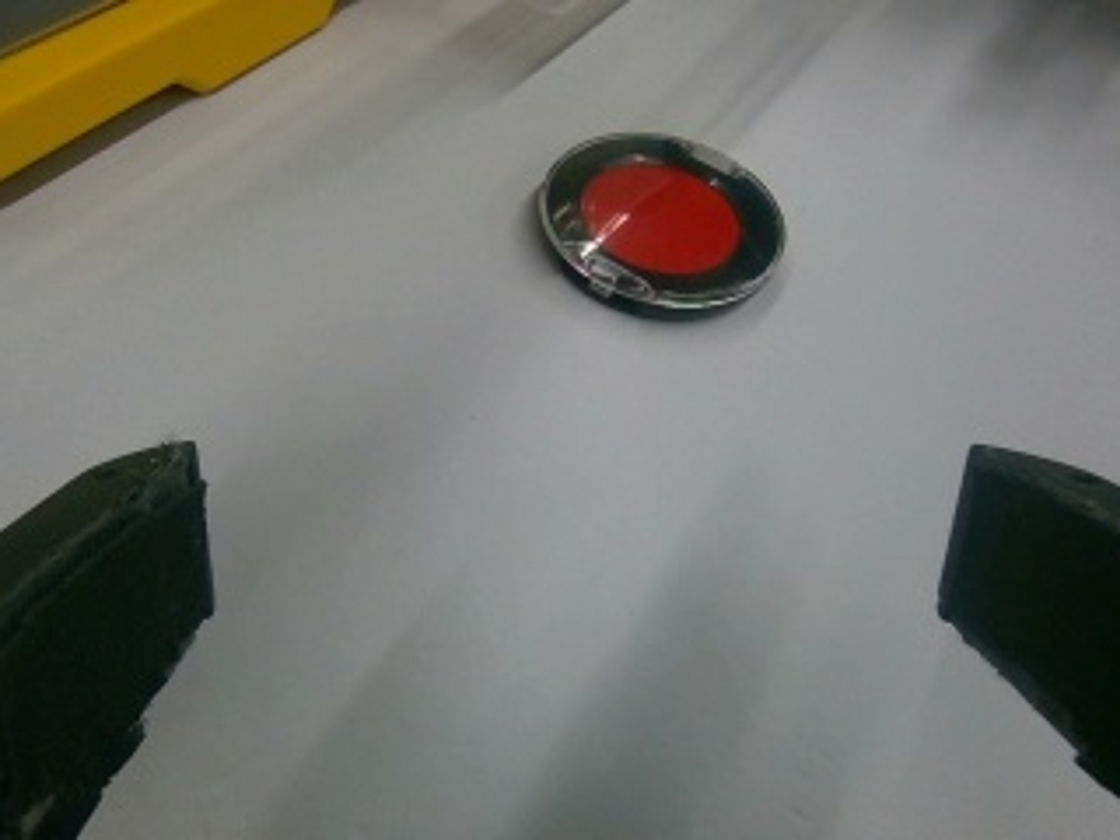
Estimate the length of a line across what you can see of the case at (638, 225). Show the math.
True span ~ 6.3 cm
Opposite edges: (540, 225), (782, 225)
Span in pixels = 782 - 540 = 242 px
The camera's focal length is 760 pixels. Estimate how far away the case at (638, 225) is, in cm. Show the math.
Depth = focal length * true span / span in pixels = 760 * 6.3 / 242 = 19.8 cm
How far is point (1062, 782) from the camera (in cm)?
13.1
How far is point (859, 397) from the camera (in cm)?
17.6
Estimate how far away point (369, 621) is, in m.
0.136
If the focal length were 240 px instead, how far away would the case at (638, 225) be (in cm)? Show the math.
Depth = focal length * true span / span in pixels = 240 * 6.3 / 242 = 6.2 cm
